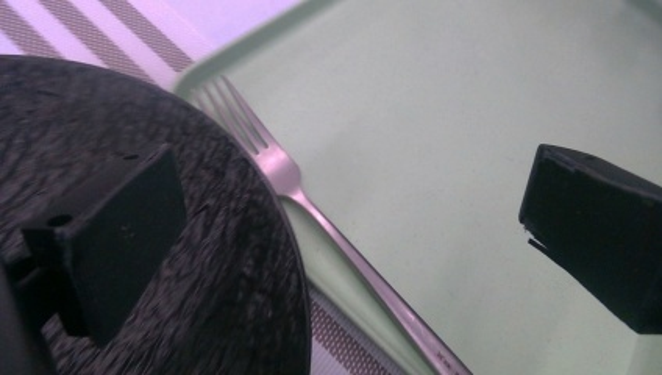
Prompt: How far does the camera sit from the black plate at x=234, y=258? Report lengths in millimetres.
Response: 129

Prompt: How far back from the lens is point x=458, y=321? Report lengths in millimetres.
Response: 154

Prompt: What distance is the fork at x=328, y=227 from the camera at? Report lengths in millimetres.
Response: 156

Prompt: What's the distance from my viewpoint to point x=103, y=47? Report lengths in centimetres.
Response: 17.0

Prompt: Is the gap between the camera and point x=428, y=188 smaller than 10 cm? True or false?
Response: false

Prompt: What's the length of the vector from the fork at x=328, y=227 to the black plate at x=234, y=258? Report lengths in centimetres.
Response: 4.6

